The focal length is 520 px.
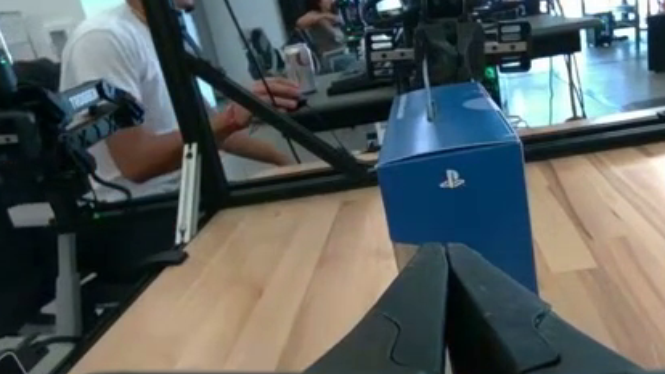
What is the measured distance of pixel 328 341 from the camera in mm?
432

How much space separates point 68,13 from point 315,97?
14.541 feet

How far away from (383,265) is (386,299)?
45.9 centimetres

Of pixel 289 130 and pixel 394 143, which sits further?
pixel 289 130

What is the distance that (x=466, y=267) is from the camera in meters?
0.090

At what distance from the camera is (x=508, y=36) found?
55.0cm

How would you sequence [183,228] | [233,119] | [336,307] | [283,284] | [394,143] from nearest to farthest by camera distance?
[394,143] → [336,307] → [283,284] → [183,228] → [233,119]

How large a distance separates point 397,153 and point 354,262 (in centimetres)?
33.2

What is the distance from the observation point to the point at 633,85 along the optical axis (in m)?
3.896

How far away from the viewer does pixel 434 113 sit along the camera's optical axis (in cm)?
29.0

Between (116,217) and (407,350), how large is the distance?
2.794ft

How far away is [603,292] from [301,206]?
1.451ft

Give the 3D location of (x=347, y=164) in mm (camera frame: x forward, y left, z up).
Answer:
(769, -25, 33)

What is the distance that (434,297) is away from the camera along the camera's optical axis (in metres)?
0.078

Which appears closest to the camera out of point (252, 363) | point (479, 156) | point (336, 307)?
point (479, 156)

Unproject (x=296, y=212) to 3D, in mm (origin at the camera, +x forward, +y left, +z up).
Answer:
(734, 47, -35)

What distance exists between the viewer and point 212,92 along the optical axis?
829mm

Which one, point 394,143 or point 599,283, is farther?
point 599,283

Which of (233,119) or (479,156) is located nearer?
(479,156)

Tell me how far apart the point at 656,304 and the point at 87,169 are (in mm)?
756

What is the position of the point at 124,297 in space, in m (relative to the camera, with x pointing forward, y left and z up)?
(0.593, 0.219, -0.118)

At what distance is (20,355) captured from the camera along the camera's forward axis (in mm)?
452

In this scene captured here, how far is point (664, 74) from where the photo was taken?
4003 millimetres
